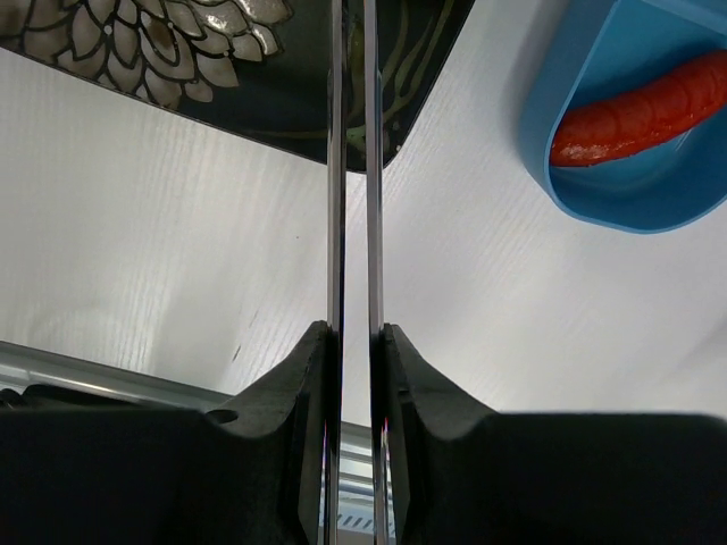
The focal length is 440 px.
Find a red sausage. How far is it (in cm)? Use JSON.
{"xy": [617, 127], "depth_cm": 19.8}
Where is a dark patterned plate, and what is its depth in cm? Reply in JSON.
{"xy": [239, 65], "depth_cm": 18.9}
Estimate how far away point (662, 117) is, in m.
0.196
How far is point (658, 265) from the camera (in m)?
0.279
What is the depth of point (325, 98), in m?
0.197
